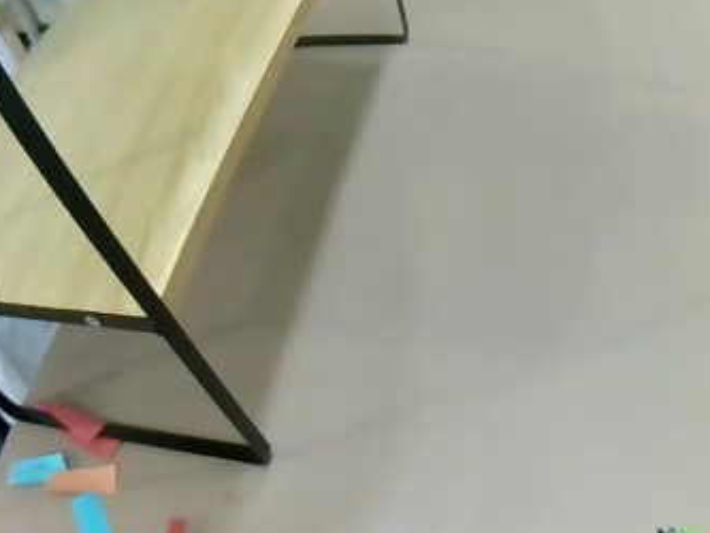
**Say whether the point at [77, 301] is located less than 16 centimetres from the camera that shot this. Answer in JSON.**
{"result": false}

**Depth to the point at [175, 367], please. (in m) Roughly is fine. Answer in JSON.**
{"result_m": 0.52}

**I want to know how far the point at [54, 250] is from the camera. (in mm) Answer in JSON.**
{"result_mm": 374}

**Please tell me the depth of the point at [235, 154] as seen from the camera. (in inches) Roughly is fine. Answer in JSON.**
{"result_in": 16}

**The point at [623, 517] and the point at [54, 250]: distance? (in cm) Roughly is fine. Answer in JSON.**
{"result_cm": 33}

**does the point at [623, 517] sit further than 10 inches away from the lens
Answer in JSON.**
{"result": true}

